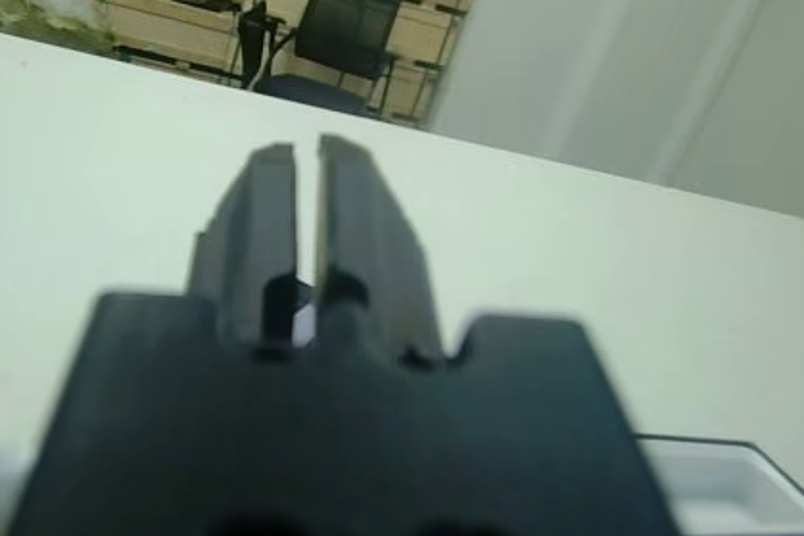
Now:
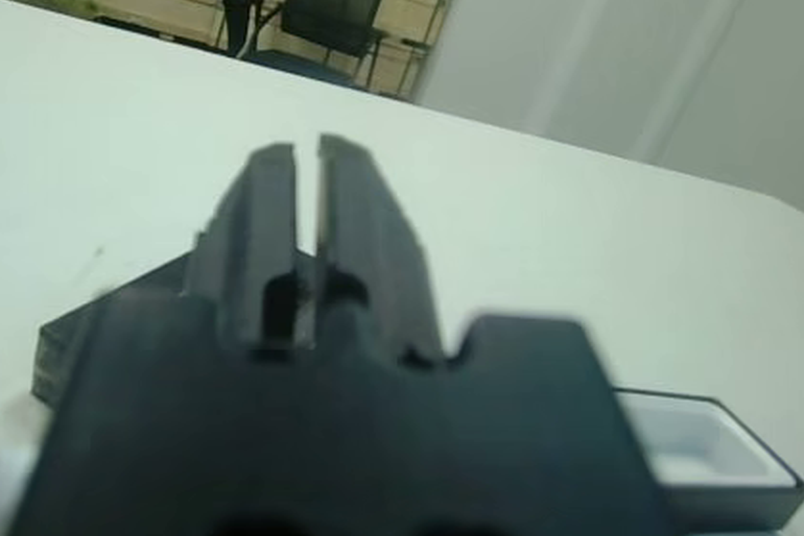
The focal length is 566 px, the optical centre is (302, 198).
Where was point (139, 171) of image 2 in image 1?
[168, 215]
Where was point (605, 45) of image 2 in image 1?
[620, 62]
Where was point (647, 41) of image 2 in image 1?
[662, 57]
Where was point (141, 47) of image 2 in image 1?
[155, 78]
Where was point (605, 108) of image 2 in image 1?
[622, 125]
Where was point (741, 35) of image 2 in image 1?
[758, 50]
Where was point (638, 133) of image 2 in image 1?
[656, 150]
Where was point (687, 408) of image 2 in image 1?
[724, 454]
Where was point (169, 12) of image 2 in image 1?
[185, 40]
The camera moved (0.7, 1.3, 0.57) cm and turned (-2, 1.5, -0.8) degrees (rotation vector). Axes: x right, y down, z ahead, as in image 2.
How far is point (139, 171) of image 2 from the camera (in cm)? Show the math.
In image 1: (168, 215)
Lens distortion: small
Without the rotation = (168, 215) rotated by (2, -1.5, 0.8) degrees = (152, 193)
Shift in y = 193 − 171 = 22 px
Pixels from centre = 193 − 198 = -5 px
Depth = (focal length × move down − pixels from centre × move ahead) ÷ shift = (566 × 1.3 − (-5) × 0.57) ÷ 22 = (735.8 − (-2.85)) ÷ 22 = 738.65 ÷ 22 = 33.6 cm
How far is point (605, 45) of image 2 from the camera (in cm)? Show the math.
In image 1: (620, 62)
Lens distortion: small
Without the rotation = (620, 62) rotated by (2, -1.5, 0.8) degrees = (605, 47)
Shift in y = 47 − 45 = 2 px, too small to triangulate
Depth by eye ≈ 290.9 cm
